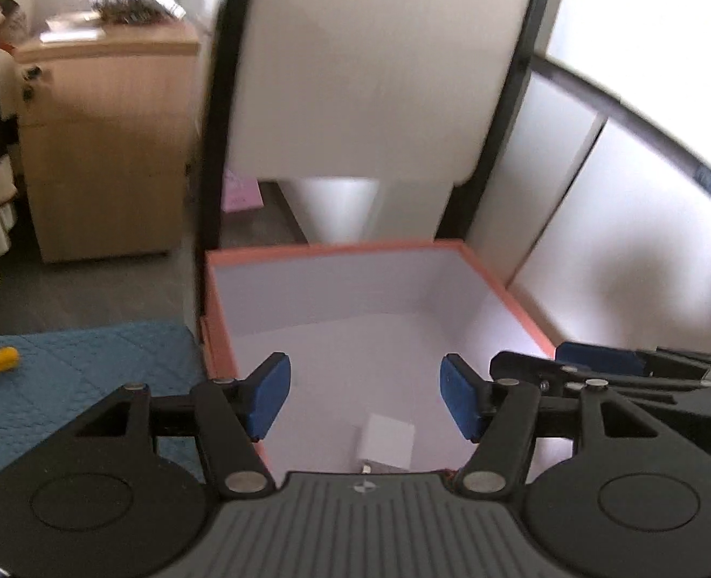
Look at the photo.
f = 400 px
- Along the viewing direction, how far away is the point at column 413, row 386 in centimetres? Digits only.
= 45.3
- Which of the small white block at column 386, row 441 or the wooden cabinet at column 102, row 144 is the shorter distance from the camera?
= small white block
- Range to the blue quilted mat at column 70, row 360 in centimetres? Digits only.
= 34.0
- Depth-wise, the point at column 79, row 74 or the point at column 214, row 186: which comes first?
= point at column 214, row 186
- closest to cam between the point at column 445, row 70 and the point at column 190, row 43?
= point at column 445, row 70
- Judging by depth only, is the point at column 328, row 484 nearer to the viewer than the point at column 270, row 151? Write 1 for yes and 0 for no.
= 1
